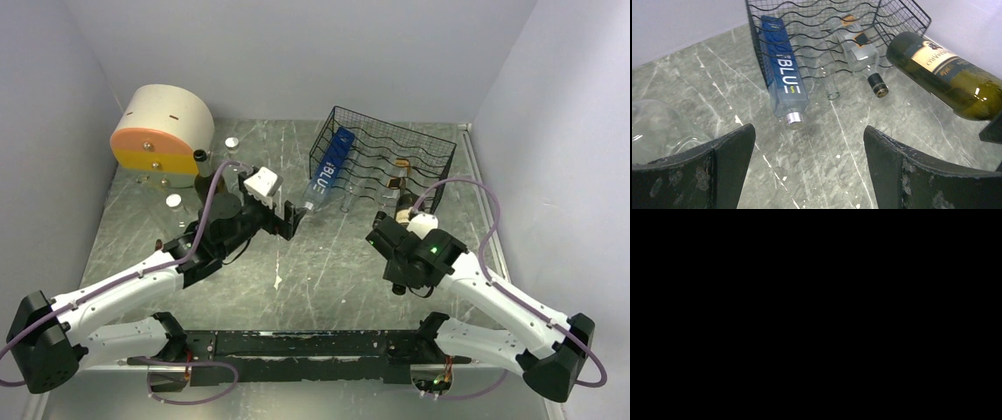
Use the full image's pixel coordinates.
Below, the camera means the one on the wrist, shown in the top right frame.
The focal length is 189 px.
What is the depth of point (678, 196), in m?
0.066
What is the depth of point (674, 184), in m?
0.065
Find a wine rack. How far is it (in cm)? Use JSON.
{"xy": [902, 13], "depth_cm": 66.2}
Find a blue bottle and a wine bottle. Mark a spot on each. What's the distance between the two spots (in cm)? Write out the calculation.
Blue bottle: at (785, 83), depth ≈ 36.7 cm
Wine bottle: at (946, 74), depth ≈ 29.6 cm
Gap in the image plane ≈ 26.7 cm
Depth gap = 36.7 - 29.6 = 7.1 cm
Total distance = √(gap in the image plane² + depth gap²) = √(26.7² + 7.1²) = 27.6 cm
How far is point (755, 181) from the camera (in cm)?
34.6
